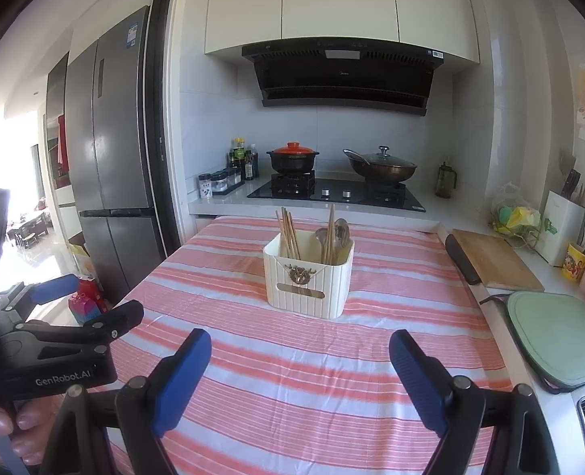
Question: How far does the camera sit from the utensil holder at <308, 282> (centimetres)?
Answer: 44.0

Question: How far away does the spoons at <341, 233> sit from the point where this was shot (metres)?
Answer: 0.502

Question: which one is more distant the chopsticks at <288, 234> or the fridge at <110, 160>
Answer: fridge

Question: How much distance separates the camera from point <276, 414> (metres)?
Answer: 0.280

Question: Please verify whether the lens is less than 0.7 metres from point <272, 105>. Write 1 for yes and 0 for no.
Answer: 0

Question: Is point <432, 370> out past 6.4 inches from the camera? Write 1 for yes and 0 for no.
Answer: 0

